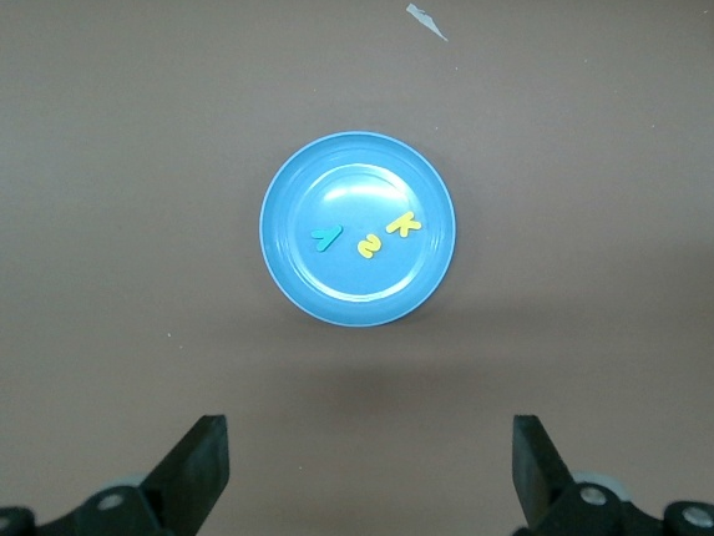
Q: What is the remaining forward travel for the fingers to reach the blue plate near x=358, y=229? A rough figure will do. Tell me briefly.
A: Around 0.34 meters to go.
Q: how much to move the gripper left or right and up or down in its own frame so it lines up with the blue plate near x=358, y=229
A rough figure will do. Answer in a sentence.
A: It's 0.04 meters to the left and 0.04 meters up.
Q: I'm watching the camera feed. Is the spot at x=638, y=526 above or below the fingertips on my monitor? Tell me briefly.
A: The spot at x=638, y=526 appears below the fingertips in the photo.
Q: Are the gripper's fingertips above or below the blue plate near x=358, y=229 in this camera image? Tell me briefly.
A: In the camera image, the gripper's fingertips are below the blue plate near x=358, y=229.
